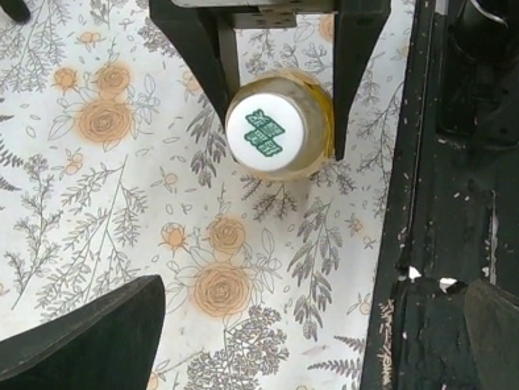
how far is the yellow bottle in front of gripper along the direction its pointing 2.9 inches
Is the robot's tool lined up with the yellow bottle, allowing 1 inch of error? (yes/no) Yes
